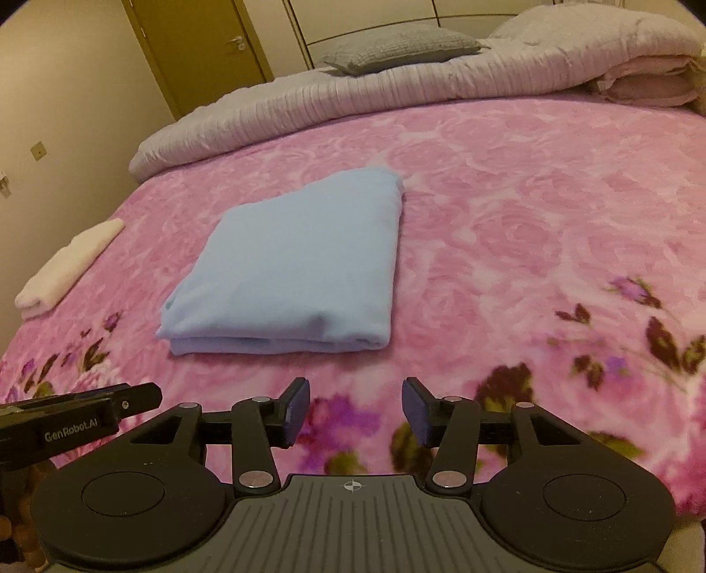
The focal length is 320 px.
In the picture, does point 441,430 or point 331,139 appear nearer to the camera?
point 441,430

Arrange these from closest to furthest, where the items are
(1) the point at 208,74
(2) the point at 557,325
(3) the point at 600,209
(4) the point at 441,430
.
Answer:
(4) the point at 441,430
(2) the point at 557,325
(3) the point at 600,209
(1) the point at 208,74

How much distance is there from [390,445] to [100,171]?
6.663ft

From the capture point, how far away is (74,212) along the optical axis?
1277mm

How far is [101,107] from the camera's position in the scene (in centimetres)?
128.4

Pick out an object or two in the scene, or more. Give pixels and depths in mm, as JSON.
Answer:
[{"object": "white folded cloth", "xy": [70, 264], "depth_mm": 554}, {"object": "brown door", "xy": [198, 48], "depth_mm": 1459}]

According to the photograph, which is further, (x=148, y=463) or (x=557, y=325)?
(x=557, y=325)

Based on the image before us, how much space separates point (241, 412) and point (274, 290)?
0.178 metres

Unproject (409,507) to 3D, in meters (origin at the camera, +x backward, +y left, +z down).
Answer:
(-0.048, -0.013, 0.038)

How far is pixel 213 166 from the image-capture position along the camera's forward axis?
2.495 ft

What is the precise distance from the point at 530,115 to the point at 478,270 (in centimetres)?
45.5

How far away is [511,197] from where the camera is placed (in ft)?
1.006

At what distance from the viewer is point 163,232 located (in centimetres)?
54.8

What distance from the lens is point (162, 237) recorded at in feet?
1.721

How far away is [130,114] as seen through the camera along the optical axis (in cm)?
150.3

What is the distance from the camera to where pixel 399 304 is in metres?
0.248

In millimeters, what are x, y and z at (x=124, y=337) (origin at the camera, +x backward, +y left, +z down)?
(-328, 257, 50)

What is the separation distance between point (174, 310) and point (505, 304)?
287 mm
